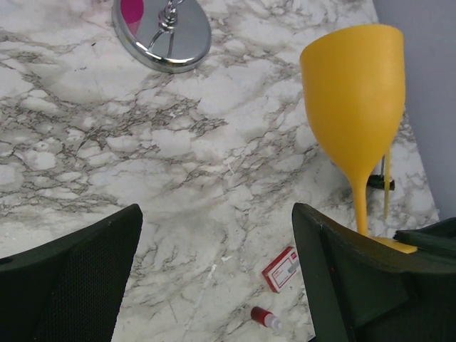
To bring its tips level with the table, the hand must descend 239 millimetres.
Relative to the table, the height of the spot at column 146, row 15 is 21 millimetres.
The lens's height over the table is 374 millimetres.
